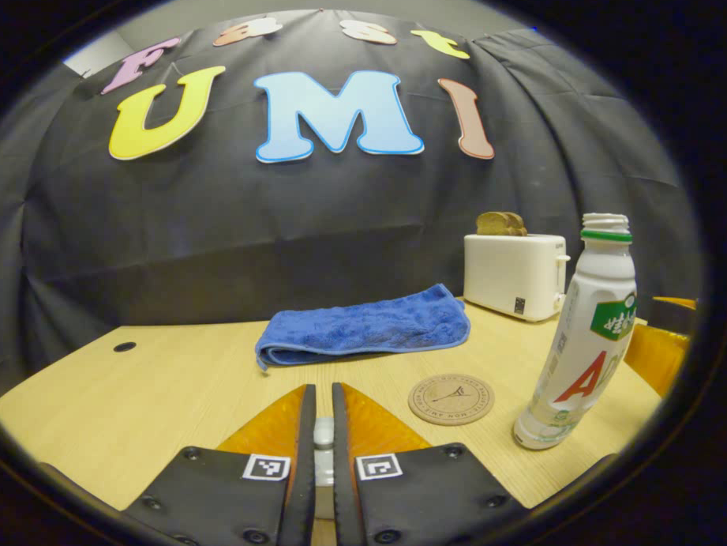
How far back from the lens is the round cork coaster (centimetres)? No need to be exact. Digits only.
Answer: 24
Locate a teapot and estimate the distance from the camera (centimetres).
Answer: Not in frame.
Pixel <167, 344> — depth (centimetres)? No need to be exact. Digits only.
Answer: 41
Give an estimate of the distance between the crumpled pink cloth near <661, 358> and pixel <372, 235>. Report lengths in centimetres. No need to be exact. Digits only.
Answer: Not in the image.
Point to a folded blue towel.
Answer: <366, 330>
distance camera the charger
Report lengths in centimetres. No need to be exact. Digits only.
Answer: No charger visible.
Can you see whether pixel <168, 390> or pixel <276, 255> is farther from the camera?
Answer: pixel <276, 255>
